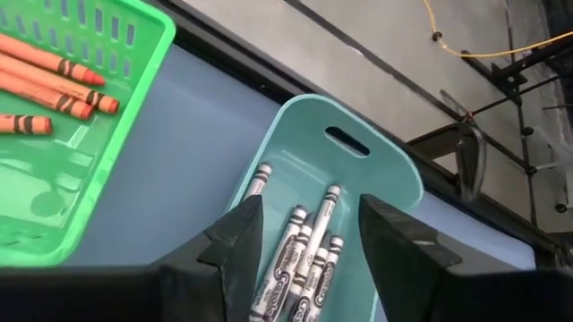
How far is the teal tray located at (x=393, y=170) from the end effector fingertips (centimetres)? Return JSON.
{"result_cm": 9.3}
